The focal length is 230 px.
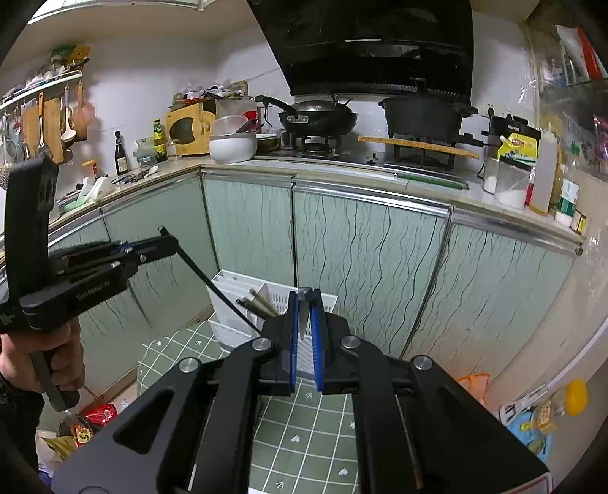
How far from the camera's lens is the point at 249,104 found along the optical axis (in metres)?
1.11

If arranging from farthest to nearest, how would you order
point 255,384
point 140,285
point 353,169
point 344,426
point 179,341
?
point 140,285 > point 353,169 > point 179,341 > point 344,426 > point 255,384

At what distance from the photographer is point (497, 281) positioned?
17.27 inches

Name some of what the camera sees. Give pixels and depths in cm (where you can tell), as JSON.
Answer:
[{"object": "thin dark utensil", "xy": [303, 315]}, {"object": "white utensil holder", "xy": [243, 289], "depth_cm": 40.7}, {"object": "chopstick", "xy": [213, 285]}, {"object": "green checked cloth", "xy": [304, 422], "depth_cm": 33.7}]

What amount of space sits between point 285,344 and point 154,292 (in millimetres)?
934

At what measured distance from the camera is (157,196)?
0.73 meters

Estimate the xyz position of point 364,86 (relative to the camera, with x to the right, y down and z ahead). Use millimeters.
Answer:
(290, -718, 870)

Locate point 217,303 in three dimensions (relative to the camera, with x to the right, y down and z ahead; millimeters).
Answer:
(-164, 117, 424)

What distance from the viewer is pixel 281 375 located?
0.222 ft

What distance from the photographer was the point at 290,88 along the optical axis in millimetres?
1024

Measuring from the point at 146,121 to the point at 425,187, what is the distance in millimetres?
1400

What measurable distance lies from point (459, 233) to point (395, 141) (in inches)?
13.17

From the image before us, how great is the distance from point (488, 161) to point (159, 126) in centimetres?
154.1

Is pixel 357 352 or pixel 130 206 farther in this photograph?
pixel 130 206

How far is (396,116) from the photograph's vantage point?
649 mm

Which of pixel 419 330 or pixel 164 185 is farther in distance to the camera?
pixel 164 185

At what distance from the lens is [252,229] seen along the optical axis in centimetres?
84.2

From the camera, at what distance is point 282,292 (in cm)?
42.6
